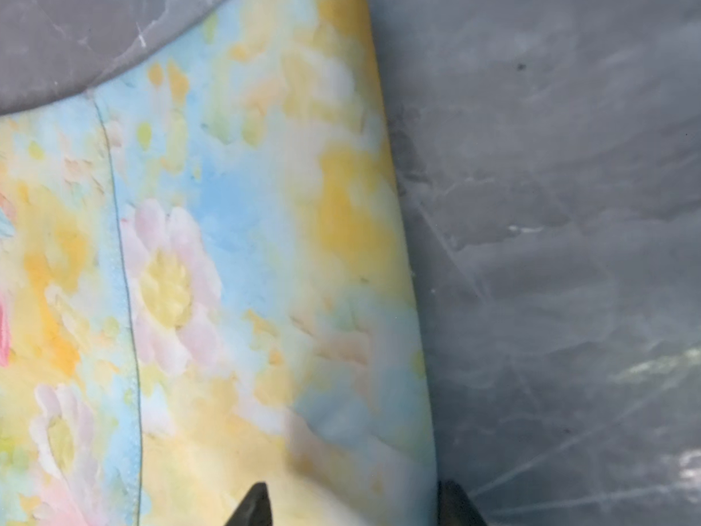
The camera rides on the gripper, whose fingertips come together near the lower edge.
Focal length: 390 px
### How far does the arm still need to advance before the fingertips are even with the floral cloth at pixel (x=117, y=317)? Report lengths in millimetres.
That'd be 43 millimetres.

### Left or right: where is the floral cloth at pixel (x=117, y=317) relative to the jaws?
Confirmed: left.

